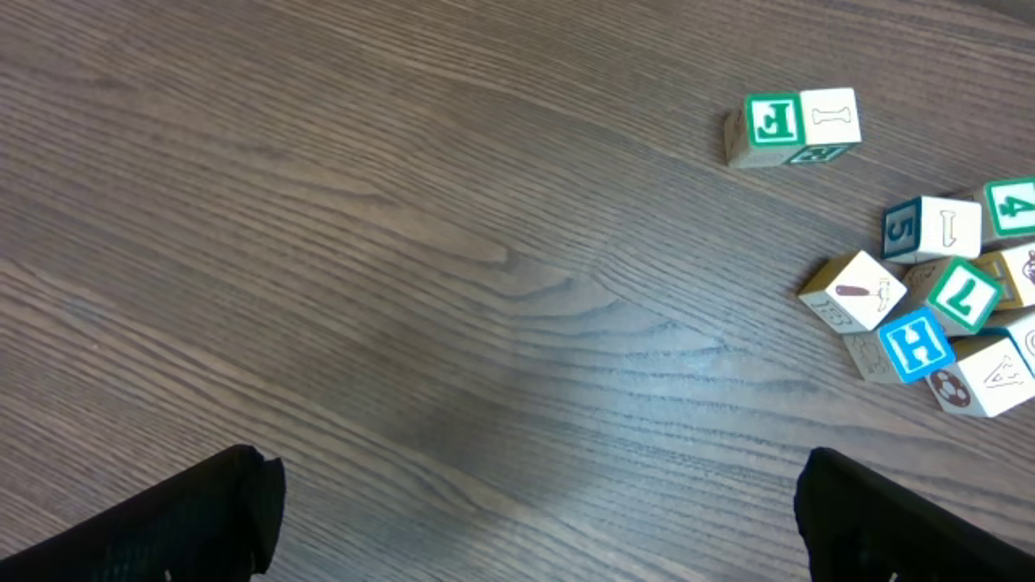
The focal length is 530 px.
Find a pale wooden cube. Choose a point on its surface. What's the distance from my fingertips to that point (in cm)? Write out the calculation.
Where the fingertips would meet: at (514, 478), depth ~ 9.5 cm
Pale wooden cube: at (853, 291), depth ~ 26.5 cm
Ahead = object depth - fingertip depth = 26.5 - 9.5 = 17.0 cm
Right of the fingertips ~ 17.0 cm
Down from the fingertips ~ -3.4 cm
Straight-line distance = sqrt(ahead**2 + right**2 + down**2) = sqrt(17.0**2 + 17.0**2 + (-3.4)**2) = 24.3 cm
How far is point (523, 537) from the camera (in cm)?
28.0
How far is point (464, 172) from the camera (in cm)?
30.8
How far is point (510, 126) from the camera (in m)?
0.31
